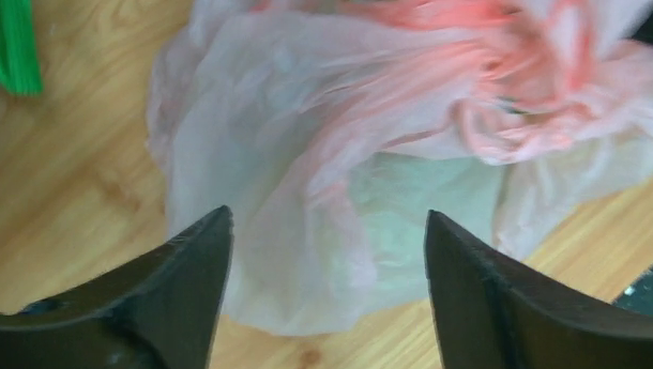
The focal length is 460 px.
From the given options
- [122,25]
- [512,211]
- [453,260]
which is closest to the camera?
[453,260]

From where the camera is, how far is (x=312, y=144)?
0.178 m

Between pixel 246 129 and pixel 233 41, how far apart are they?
0.121 feet

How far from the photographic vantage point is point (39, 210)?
0.306m

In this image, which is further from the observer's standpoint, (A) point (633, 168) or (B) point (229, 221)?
(A) point (633, 168)

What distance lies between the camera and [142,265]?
98 millimetres

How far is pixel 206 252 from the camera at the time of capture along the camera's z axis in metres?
0.117

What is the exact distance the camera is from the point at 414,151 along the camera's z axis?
0.200m

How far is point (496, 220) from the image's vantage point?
0.260m

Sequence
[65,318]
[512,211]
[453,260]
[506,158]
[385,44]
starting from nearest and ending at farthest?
[65,318], [453,260], [385,44], [506,158], [512,211]

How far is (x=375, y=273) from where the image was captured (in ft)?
0.689

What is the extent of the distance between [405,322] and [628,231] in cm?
17.5

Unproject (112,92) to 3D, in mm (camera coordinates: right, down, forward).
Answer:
(-142, -61, 305)

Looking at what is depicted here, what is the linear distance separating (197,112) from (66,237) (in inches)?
6.79

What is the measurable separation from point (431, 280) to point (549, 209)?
5.78 inches

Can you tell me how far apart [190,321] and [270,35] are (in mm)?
116

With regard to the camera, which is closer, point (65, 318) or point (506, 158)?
point (65, 318)

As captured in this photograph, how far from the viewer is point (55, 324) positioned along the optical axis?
0.062 meters

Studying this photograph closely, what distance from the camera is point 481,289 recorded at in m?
0.095

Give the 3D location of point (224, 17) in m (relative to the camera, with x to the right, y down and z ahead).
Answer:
(-0.050, -0.082, 0.225)

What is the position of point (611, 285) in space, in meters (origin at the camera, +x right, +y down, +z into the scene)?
(0.206, 0.073, 0.333)

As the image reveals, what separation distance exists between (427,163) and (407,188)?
0.016m

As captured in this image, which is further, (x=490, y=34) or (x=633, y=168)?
(x=633, y=168)
